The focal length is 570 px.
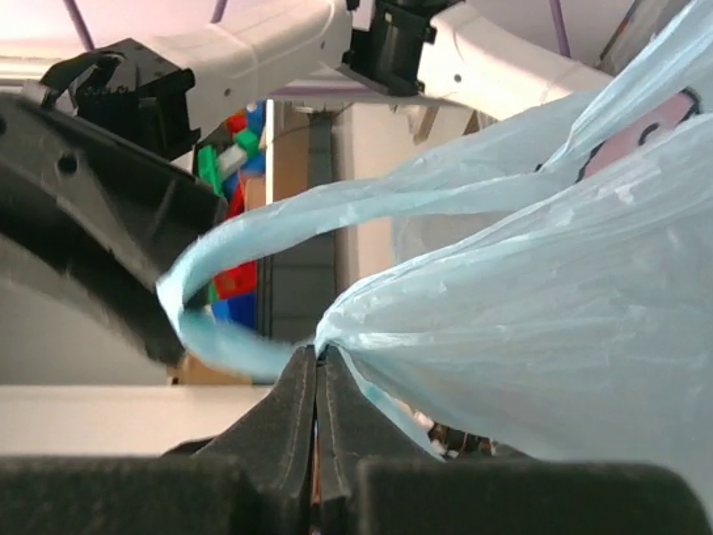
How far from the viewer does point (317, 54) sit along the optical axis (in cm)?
46.4

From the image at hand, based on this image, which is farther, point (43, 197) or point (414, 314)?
point (43, 197)

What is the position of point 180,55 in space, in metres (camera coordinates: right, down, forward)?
(-0.117, -0.140, 0.372)

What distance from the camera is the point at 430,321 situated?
155mm

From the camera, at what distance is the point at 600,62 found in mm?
746

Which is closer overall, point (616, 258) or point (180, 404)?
point (616, 258)

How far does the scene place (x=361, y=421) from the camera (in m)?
0.090

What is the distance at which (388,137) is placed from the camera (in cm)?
262.0

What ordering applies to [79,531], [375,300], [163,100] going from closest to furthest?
[79,531] → [375,300] → [163,100]

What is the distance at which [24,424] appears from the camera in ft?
6.699

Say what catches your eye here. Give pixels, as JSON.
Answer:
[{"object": "loop handle", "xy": [320, 226]}]

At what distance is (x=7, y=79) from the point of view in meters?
0.686

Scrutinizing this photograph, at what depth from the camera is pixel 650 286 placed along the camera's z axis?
0.190 meters

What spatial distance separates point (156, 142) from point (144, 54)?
0.056 meters

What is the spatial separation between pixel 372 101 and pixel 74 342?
1.993 metres

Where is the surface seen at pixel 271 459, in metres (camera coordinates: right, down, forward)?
(-0.011, 0.025, 0.073)

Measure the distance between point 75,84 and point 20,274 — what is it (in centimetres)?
15.9

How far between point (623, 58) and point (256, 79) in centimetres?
49.3
